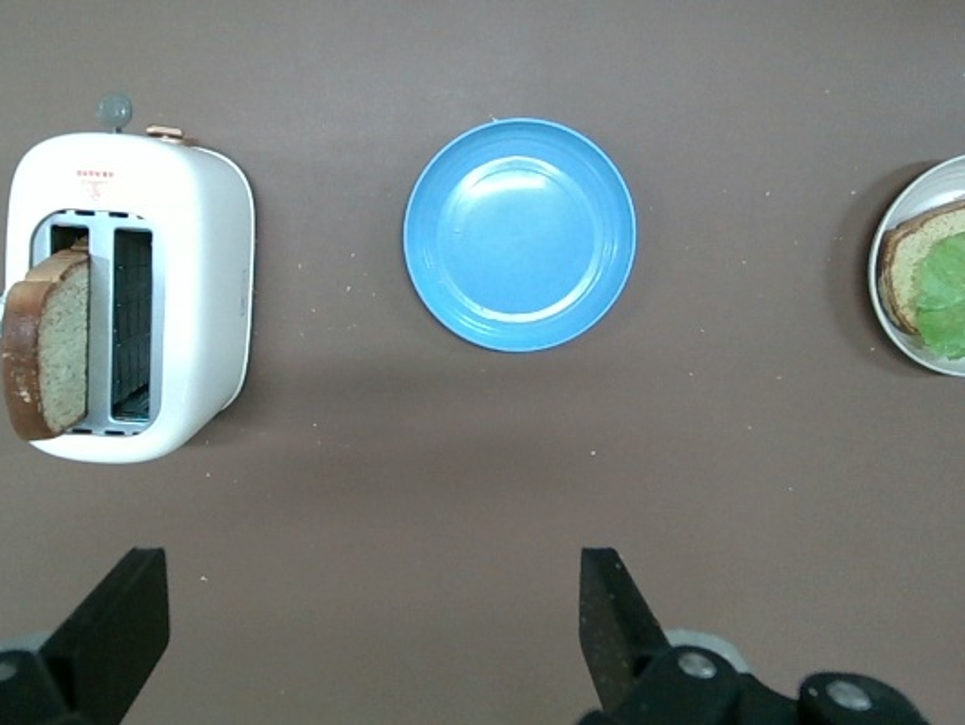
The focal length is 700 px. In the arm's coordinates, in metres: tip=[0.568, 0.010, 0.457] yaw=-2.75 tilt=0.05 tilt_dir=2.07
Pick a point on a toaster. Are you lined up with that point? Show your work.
Toaster: at (158, 207)
Where the gripper would land: (407, 295)
Offset right in the picture ≈ -0.156 m
Offset up in the picture ≈ 0.083 m
Picture right, in the arm's axes = (cos(yaw), sin(yaw)) = (cos(-2.75), sin(-2.75)) = (-0.924, -0.382)
Picture up, in the arm's axes = (-sin(yaw), cos(yaw)) = (0.382, -0.924)
Move = offset right * picture right + offset up * picture up = -0.156 * (-0.924, -0.382) + 0.083 * (0.382, -0.924) = (0.176, -0.017) m
Goal = tip + move = (0.568, 0.010) + (0.176, -0.017) = (0.744, -0.007) m
Distance to move = sqrt(0.176^2 + (-0.017)^2) = 0.177 m
Lined up (within 0.02 m)? 0.177 >= 0.02, so no
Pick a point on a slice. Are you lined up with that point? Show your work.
Slice: at (46, 307)
Where the gripper would land: (407, 295)
Offset right in the picture ≈ -0.202 m
Offset up in the picture ≈ 0.028 m
Picture right, in the arm's axes = (cos(yaw), sin(yaw)) = (cos(-2.75), sin(-2.75)) = (-0.924, -0.382)
Picture up, in the arm's axes = (-sin(yaw), cos(yaw)) = (0.382, -0.924)
Move = offset right * picture right + offset up * picture up = -0.202 * (-0.924, -0.382) + 0.028 * (0.382, -0.924) = (0.197, 0.051) m
Goal = tip + move = (0.568, 0.010) + (0.197, 0.051) = (0.765, 0.061) m
Distance to move = sqrt(0.197^2 + 0.051^2) = 0.203 m
Lined up (within 0.02 m)? 0.203 >= 0.02, so no
